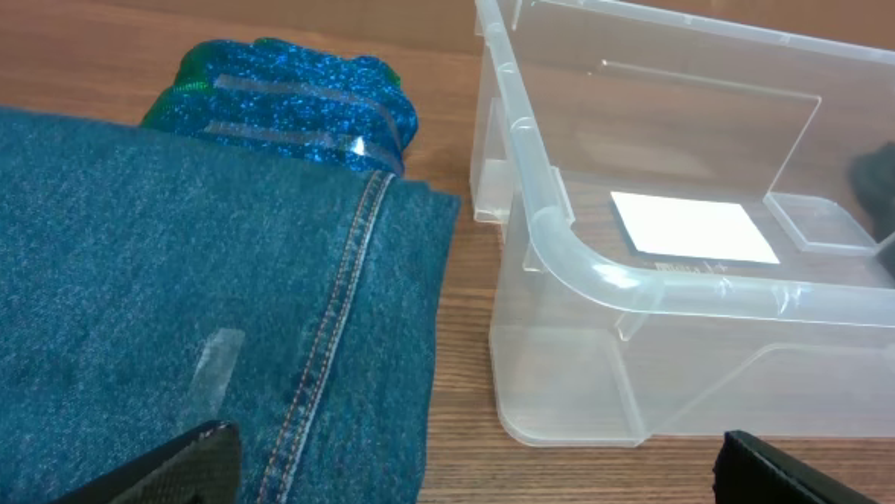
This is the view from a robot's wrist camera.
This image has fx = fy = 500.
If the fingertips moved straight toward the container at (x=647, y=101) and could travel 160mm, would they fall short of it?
yes
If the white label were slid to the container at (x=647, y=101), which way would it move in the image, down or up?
up
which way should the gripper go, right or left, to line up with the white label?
right
